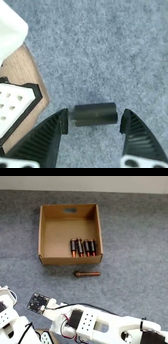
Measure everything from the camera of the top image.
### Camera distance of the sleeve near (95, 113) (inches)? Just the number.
4.9

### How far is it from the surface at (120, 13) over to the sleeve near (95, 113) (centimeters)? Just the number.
8.6

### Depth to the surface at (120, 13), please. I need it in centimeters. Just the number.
13.5

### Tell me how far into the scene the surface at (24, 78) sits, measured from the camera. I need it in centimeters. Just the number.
14.2

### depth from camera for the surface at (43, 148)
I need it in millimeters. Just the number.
85

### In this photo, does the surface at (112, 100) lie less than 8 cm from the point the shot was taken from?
No.

